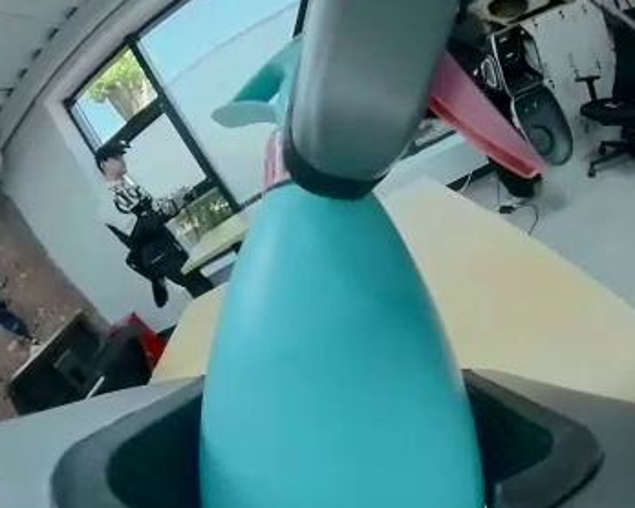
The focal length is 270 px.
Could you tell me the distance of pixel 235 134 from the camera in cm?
214.1

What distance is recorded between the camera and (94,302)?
2.646m

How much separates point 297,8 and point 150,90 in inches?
53.16

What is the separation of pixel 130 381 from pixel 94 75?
2.590m

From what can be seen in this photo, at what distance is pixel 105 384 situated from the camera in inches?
22.89

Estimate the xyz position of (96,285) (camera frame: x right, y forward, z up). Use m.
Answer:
(-2.360, 2.540, -0.360)

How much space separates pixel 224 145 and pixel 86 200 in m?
1.381

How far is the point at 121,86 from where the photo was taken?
6.100 ft

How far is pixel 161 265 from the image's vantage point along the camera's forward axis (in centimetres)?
188.5

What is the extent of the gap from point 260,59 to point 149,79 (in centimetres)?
94.0

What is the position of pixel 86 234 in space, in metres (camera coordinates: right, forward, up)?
(-2.226, 2.260, 0.163)

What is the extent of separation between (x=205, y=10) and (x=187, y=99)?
73.9 cm

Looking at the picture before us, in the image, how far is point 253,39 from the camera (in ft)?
5.866

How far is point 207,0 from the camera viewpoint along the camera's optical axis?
1607 millimetres

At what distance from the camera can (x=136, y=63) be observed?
1.774 metres

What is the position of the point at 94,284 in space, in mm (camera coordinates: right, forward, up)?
(-2380, 2533, -341)

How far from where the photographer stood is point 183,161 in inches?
86.47
